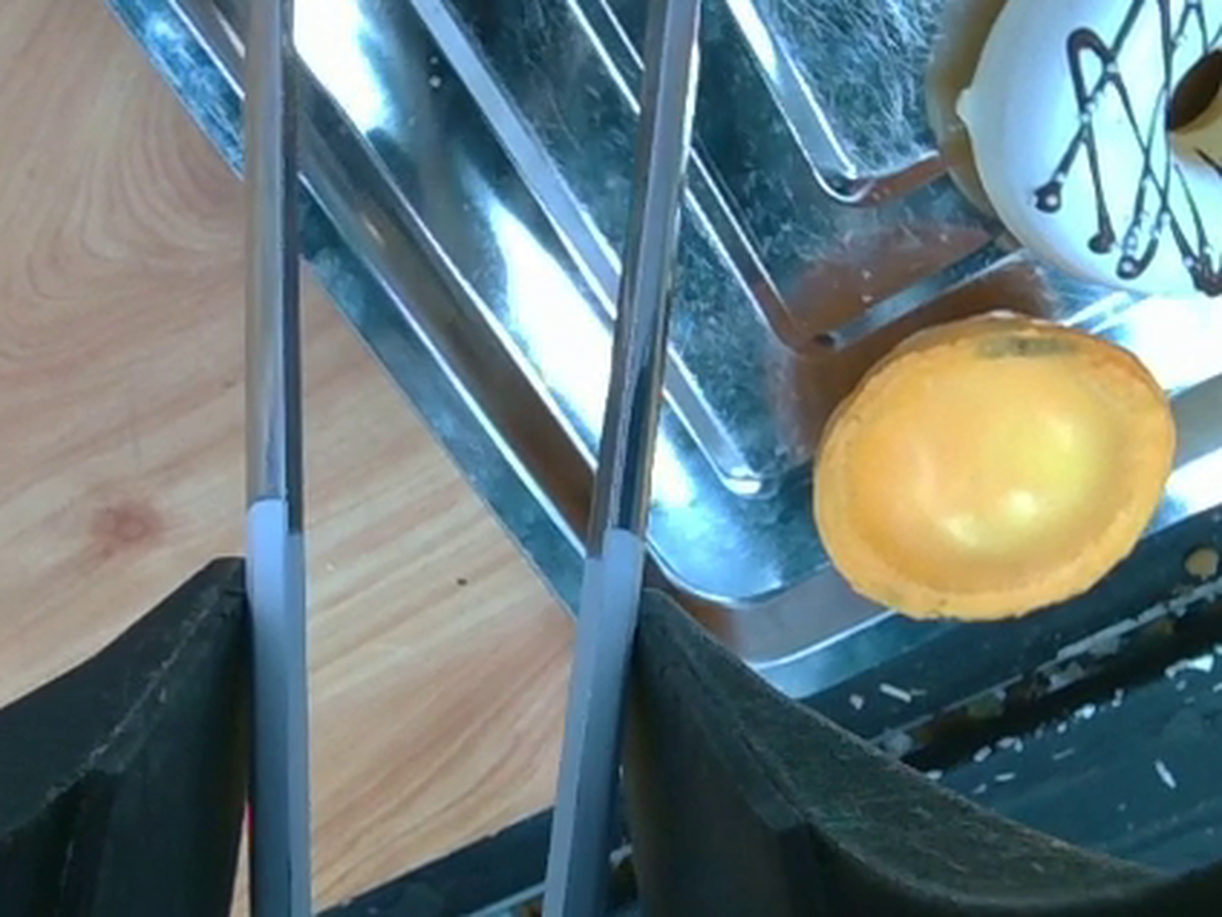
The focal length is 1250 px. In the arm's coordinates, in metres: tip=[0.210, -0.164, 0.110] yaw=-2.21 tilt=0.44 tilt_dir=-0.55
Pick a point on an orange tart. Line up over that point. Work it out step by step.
Orange tart: pixel (998, 436)
Spot straight below the gripper: (472, 331)
Error right in the picture ≈ 0.092 m
Error up in the picture ≈ -0.008 m
Picture right, in the arm's axes = (cos(yaw), sin(yaw)) = (cos(-2.21), sin(-2.21)) = (-0.597, -0.803)
Picture up, in the arm's axes = (-sin(yaw), cos(yaw)) = (0.803, -0.597)
Move = error right * picture right + error up * picture up = 0.092 * (-0.597, -0.803) + (-0.008) * (0.803, -0.597) = (-0.061, -0.069) m
New position = tip + move = (0.210, -0.164) + (-0.061, -0.069) = (0.149, -0.233) m
Distance to move = sqrt((-0.061)^2 + (-0.069)^2) = 0.092 m
Lined up to begin with (within 0.02 m)? 0.092 >= 0.02, so no
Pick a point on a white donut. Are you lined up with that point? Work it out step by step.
White donut: pixel (1194, 209)
Spot straight below the gripper: (472, 331)
Error right in the picture ≈ 0.113 m
Error up in the picture ≈ 0.034 m
Picture right, in the arm's axes = (cos(yaw), sin(yaw)) = (cos(-2.21), sin(-2.21)) = (-0.597, -0.803)
Picture up, in the arm's axes = (-sin(yaw), cos(yaw)) = (0.803, -0.597)
Move = error right * picture right + error up * picture up = 0.113 * (-0.597, -0.803) + 0.034 * (0.803, -0.597) = (-0.040, -0.111) m
New position = tip + move = (0.210, -0.164) + (-0.040, -0.111) = (0.170, -0.275) m
Distance to move = sqrt((-0.040)^2 + (-0.111)^2) = 0.118 m
Lined up (within 0.02 m)? 0.118 >= 0.02, so no
